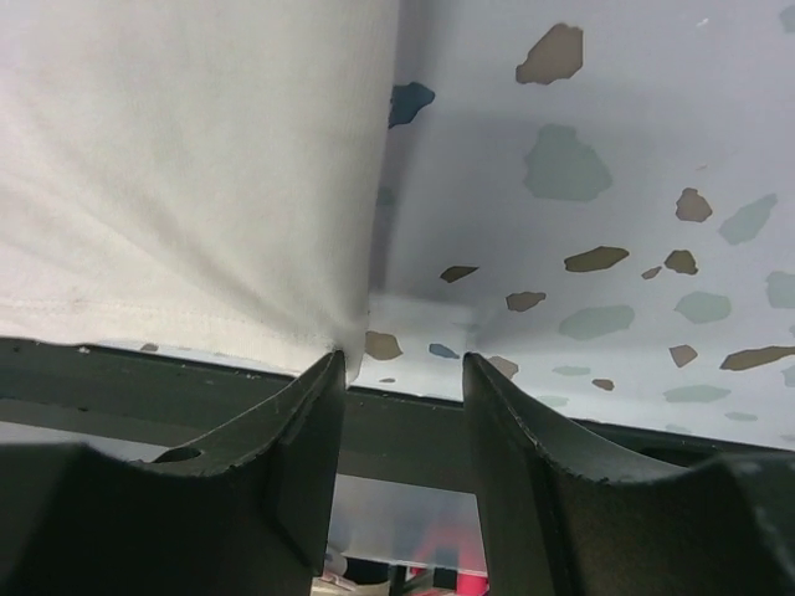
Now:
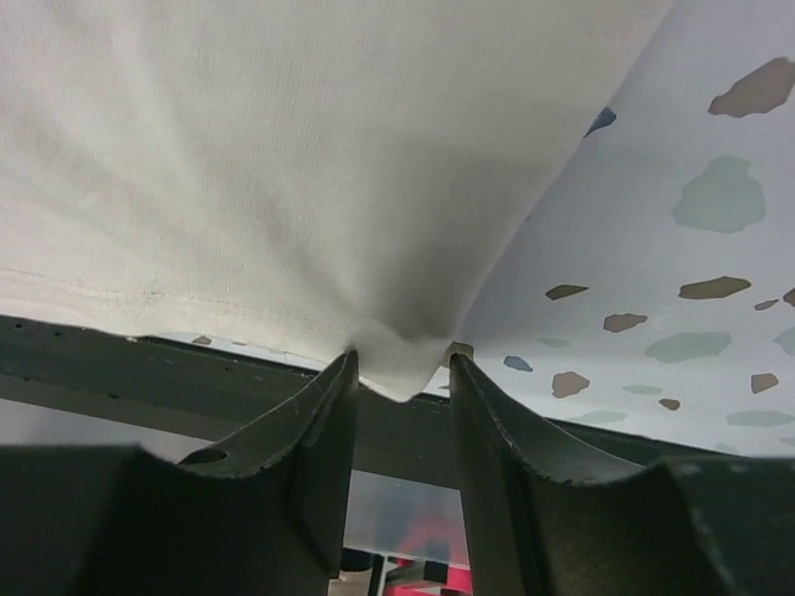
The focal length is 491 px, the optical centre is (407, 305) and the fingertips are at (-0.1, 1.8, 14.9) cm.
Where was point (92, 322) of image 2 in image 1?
[28, 332]
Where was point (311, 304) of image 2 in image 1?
[223, 302]
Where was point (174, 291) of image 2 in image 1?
[96, 297]
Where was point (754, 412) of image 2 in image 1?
[688, 388]
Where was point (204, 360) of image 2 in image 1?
[155, 367]
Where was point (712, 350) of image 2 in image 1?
[620, 324]
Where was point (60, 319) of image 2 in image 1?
[6, 331]
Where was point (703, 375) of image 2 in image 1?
[623, 351]
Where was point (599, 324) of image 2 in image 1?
[503, 305]
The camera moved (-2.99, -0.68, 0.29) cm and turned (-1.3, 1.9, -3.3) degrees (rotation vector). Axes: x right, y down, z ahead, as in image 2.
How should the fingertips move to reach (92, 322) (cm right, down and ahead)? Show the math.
Match in image 1: (28, 332)
Lens distortion: small
With the camera's turn undone = (28, 332) rotated by (1.3, -1.9, 3.3) degrees = (1, 299)
Disparity in x = 1 - 92 = -91 px
Pixels from centre = 1 - 407 = -406 px
Depth = (focal length * move right - pixels from centre * move ahead) / disparity = (491 * (-2.99) - (-406) * 0.29) / (-91) = (-1468.09 - (-117.74)) / (-91) = -1350.35 / (-91) = 14.8 cm
Right of the camera = (x - centre x) * depth / focal length = (92 - 407) * 14.8 / 491 = -9.5 cm
Down from the camera = (y - centre y) * depth / focal length = (322 - 305) * 14.8 / 491 = 0.5 cm
Offset = (right, down, depth) - fingertips = (-9.5, 0.5, 14.8) - (-0.1, 1.8, 14.9) = (-9.4, -1.3, -0.1) cm
If I closed now, would that point be between the fingertips? no
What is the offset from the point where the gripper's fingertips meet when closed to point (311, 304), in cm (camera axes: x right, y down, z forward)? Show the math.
Match in image 1: (223, 302)
Lens distortion: small
With the camera's turn undone = (223, 302) rotated by (1.3, -1.9, 3.3) degrees = (205, 280)
Disparity in x = 205 - 311 = -106 px
Pixels from centre = 205 - 407 = -202 px
Depth = (focal length * move right - pixels from centre * move ahead) / disparity = (491 * (-2.99) - (-202) * 0.29) / (-106) = (-1468.09 - (-58.58)) / (-106) = -1409.51 / (-106) = 13.3 cm
Right of the camera = (x - centre x) * depth / focal length = (311 - 407) * 13.3 / 491 = -2.6 cm
Down from the camera = (y - centre y) * depth / focal length = (304 - 305) * 13.3 / 491 = 0.0 cm
Offset = (right, down, depth) - fingertips = (-2.6, 0.0, 13.3) - (-0.1, 1.8, 14.9) = (-2.5, -1.8, -1.6) cm
If I closed now, would that point be between the fingertips? no
